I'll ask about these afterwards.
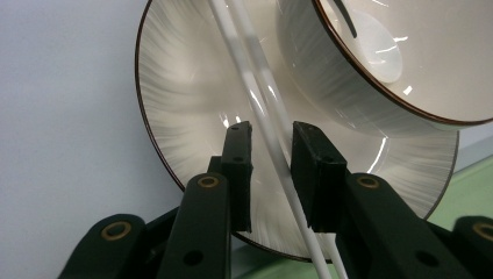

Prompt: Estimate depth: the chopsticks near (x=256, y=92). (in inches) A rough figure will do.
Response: About 4 inches.

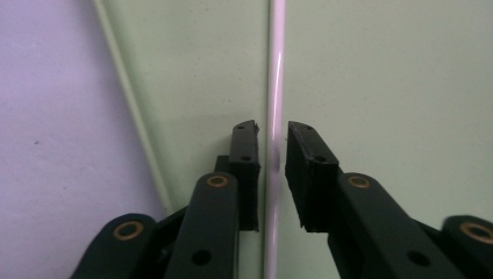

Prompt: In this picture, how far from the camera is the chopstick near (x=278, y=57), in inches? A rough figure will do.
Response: About 5 inches.

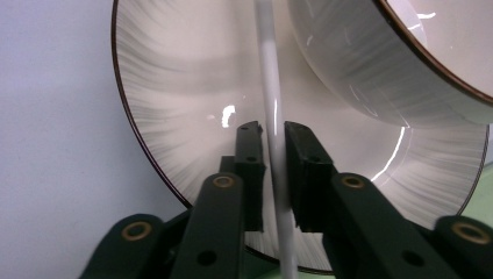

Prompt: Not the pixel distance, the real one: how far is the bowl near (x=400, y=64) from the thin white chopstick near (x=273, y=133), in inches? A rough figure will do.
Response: About 2 inches.

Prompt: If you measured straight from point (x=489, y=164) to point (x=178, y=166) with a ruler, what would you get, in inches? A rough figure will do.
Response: About 8 inches.

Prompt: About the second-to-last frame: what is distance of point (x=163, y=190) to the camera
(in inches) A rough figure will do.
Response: About 4 inches.

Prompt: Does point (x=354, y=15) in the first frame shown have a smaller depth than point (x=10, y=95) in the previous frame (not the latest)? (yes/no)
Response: No.

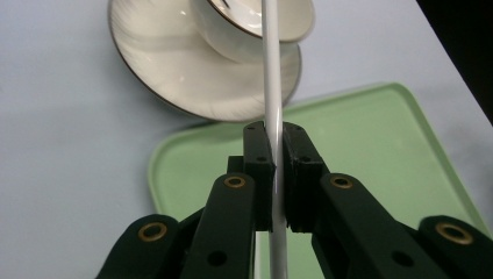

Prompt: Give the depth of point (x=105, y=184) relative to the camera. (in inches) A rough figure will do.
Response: About 7 inches.

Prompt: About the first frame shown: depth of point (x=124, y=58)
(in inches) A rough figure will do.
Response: About 5 inches.

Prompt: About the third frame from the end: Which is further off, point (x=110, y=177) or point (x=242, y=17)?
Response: Point (x=242, y=17).

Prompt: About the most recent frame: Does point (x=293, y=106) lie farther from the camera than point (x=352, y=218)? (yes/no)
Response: Yes.

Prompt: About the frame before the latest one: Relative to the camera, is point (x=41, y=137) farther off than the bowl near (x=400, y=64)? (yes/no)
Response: Yes.

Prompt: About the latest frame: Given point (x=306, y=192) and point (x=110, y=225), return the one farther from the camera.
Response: Point (x=110, y=225).

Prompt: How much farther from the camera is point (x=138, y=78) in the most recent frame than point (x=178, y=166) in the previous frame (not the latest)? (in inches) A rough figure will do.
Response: 4 inches.

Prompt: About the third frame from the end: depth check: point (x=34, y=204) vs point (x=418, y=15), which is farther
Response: Point (x=418, y=15).

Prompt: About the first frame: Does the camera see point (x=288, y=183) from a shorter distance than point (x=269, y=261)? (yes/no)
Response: Yes.

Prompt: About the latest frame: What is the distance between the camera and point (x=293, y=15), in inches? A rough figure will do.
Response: About 9 inches.

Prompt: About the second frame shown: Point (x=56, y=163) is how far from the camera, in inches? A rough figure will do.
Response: About 3 inches.

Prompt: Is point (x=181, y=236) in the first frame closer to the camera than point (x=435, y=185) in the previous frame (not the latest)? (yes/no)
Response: Yes.

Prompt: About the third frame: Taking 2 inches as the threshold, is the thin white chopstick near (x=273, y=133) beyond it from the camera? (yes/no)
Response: Yes.

